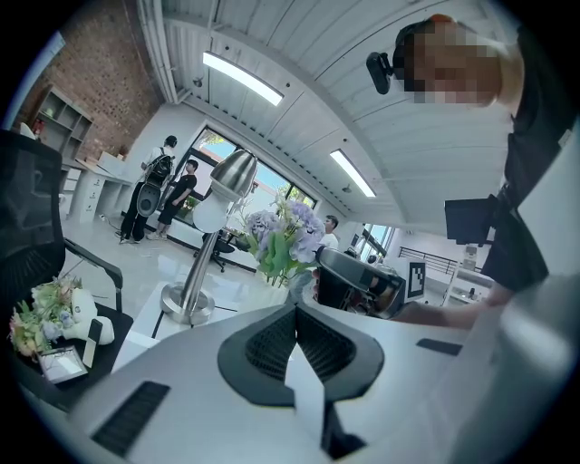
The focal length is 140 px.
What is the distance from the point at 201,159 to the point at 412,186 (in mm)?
4224

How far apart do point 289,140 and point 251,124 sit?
894 millimetres

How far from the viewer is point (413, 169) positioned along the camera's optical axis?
1.569 meters

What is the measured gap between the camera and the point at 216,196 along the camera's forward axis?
163 mm

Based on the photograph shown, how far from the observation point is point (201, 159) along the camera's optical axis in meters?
2.470

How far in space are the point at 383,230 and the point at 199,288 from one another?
213.91 inches

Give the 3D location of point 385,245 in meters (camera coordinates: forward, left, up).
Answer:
(4.313, -3.311, -0.388)

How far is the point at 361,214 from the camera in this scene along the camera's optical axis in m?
3.866

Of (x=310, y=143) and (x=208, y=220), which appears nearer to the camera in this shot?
(x=208, y=220)

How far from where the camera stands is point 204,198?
2649 mm

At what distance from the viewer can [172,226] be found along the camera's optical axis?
2254 mm

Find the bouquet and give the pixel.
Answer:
[281, 238]

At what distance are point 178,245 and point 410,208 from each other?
4.935 metres

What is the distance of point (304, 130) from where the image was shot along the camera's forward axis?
2014mm

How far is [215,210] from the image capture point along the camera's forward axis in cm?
16.7

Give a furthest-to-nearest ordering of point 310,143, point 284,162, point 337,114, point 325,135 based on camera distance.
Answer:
point 284,162
point 310,143
point 325,135
point 337,114

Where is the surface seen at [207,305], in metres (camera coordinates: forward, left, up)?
(0.307, 0.227, -0.191)

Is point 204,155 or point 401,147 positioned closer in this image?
point 401,147
